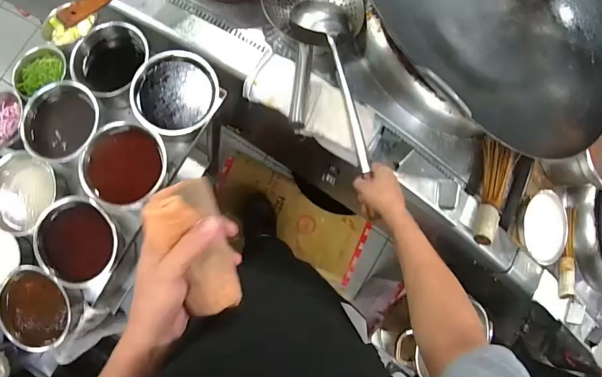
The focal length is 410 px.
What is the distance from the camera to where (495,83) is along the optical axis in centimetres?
78.6

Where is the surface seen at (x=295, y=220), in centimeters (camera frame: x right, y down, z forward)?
(-2.2, 12.6, 161.1)

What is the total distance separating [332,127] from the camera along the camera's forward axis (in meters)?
0.819

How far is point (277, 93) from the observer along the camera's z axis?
83.5 cm

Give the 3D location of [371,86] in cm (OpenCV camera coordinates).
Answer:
(17.2, -23.8, 94.4)

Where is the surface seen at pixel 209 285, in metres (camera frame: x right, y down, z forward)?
(-0.083, 0.090, 0.365)

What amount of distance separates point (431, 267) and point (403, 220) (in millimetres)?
102

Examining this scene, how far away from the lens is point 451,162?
974mm

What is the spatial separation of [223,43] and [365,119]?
1.158 feet

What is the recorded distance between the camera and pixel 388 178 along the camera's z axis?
71.4 cm

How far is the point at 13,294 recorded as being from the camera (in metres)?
0.596

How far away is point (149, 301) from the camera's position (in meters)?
0.338

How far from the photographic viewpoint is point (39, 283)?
24.23 inches

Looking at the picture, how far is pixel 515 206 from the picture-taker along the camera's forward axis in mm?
948
